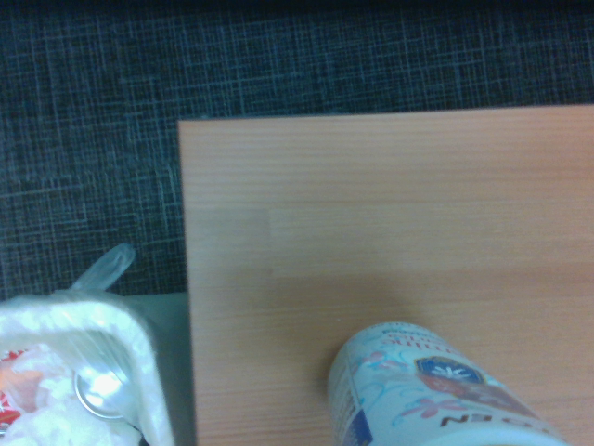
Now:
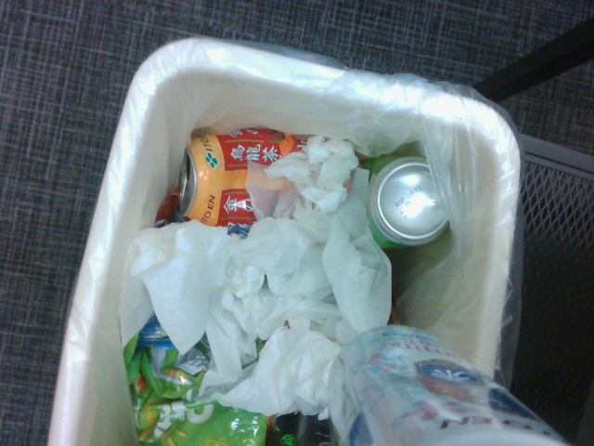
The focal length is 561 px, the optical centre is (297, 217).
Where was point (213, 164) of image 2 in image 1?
out of view
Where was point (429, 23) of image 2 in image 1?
[231, 106]
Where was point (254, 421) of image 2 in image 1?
out of view
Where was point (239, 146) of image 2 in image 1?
out of view
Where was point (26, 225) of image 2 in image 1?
out of view
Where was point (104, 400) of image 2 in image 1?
out of view
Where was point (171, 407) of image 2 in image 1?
out of view
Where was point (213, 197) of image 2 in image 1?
out of view
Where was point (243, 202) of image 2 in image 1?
[1, 403]
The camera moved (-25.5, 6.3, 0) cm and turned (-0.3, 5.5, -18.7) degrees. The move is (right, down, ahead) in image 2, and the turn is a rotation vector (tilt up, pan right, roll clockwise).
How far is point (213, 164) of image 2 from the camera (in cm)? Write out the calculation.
Same point in image 1: out of view, so can't triangulate
Depth by eye ≈ 38.7 cm
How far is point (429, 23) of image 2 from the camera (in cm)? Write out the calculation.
Same point in image 1: (231, 106)
Lens distortion: small
With the camera's turn undone = (231, 106) rotated by (0.3, -5.5, 18.7) degrees = (217, 77)
Parallax in x = 217 - 429 = -212 px
Pixels from centre = 217 - 297 = -80 px
Depth = (focal length * move right - pixels from centre * move ahead) / parallax = (561 * (-25.5) - (-80) * 0) / (-212) = (-14305.5 - 0) / (-212) = -14305.5 / (-212) = 67.5 cm
